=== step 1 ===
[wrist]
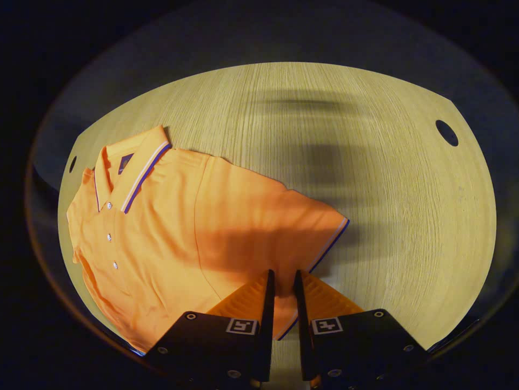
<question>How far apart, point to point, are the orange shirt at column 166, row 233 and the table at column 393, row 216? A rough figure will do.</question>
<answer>22 centimeters</answer>
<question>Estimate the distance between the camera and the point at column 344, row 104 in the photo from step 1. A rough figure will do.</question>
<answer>16 centimeters</answer>
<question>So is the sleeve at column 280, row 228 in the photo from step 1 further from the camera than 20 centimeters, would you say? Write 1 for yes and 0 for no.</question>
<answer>0</answer>
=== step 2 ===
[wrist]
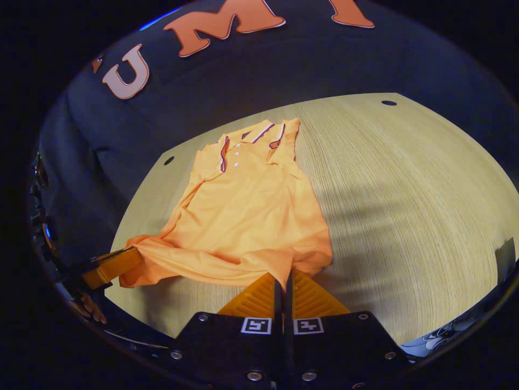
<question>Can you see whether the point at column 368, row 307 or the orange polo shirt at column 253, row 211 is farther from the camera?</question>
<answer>The orange polo shirt at column 253, row 211</answer>
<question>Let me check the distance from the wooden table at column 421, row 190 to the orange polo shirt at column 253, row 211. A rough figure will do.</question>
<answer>26 centimeters</answer>
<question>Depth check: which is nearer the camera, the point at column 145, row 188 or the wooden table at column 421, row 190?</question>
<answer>The wooden table at column 421, row 190</answer>
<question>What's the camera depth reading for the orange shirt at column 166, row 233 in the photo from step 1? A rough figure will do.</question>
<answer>15 centimeters</answer>
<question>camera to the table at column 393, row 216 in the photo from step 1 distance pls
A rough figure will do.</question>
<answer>12 centimeters</answer>
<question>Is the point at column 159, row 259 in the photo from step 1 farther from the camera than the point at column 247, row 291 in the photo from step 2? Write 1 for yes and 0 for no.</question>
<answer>1</answer>
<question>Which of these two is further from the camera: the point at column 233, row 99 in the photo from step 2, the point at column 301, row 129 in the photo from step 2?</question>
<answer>The point at column 233, row 99 in the photo from step 2</answer>
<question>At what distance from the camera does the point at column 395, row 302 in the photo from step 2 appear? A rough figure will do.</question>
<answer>10 centimeters</answer>
